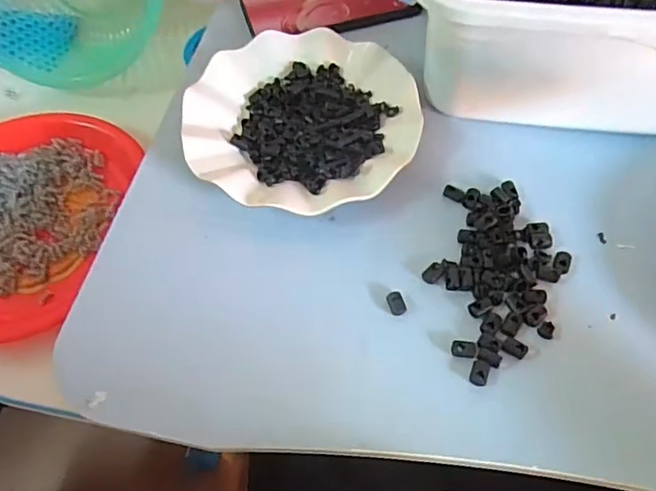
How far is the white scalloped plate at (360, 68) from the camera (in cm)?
44.9
